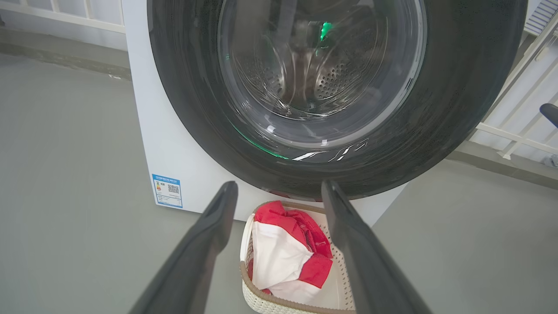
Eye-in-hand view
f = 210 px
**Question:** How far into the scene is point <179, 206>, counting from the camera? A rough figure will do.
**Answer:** The depth is 56 cm.

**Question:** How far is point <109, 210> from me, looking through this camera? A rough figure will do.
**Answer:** It's 50 cm away.

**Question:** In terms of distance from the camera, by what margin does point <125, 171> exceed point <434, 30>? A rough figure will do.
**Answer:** Estimated 31 cm.

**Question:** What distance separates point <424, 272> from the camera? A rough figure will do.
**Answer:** Point <424, 272> sits about 65 cm away.

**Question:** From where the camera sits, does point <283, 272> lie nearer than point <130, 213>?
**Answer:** yes

